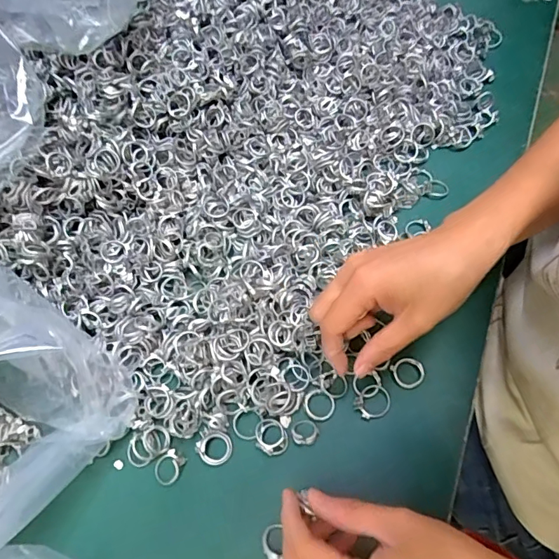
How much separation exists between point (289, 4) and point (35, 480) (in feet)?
1.63

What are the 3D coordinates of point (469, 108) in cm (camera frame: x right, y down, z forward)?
(18.9, -17.0, 46.5)

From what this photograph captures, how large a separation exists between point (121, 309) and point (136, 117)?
17.0 centimetres

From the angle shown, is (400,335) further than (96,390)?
No

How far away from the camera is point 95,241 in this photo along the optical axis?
1.275 feet

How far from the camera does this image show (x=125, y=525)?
0.31m

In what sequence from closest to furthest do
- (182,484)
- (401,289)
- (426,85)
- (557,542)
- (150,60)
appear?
1. (401,289)
2. (182,484)
3. (557,542)
4. (150,60)
5. (426,85)

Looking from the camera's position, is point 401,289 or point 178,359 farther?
point 178,359

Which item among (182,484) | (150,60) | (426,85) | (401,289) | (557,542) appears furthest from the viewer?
(426,85)

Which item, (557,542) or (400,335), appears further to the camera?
(557,542)

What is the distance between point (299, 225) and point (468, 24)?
33.1 cm

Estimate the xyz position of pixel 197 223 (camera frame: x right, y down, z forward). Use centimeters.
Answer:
(-7.1, -4.8, 40.3)

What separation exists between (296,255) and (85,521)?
0.25m

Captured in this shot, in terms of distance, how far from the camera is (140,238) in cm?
39.5

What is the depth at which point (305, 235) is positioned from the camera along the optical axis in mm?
396

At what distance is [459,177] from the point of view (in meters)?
0.44

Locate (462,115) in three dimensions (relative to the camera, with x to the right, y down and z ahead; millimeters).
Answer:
(181, -162, 462)

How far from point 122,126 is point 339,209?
20.3 centimetres

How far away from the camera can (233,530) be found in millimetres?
315

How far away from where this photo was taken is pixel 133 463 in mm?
333

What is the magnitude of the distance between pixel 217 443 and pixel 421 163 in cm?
31.1

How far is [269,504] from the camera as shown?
0.32 meters

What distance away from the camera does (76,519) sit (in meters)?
0.32
